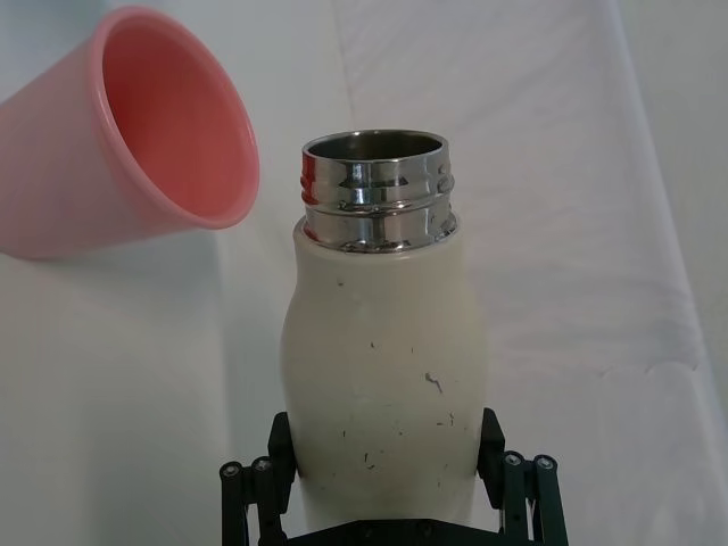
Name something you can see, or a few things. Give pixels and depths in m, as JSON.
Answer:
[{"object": "cup lid", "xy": [159, 147], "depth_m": 0.178}, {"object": "thermos", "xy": [383, 365], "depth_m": 0.119}]

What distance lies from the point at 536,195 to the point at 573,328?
0.143 metres

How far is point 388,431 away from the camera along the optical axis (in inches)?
4.94

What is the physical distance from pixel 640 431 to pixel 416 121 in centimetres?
40.0

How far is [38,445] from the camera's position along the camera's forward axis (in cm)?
15.5

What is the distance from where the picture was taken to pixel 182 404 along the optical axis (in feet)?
0.713

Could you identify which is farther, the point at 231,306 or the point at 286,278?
the point at 286,278

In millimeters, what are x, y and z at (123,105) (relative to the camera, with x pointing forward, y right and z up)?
(165, -91, 65)

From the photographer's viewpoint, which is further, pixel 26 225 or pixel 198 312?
pixel 198 312

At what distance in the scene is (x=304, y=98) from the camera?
0.430 m

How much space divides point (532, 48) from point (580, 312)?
0.284m

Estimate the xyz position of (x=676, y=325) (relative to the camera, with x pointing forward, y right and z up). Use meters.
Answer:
(0.417, 0.289, -0.043)

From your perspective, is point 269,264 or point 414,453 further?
point 269,264

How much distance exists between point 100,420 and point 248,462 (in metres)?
0.095

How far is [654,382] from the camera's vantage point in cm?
42.0

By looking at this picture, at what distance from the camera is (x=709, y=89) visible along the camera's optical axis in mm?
491

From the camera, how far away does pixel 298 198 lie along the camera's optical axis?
0.377 meters

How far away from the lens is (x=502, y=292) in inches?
18.81
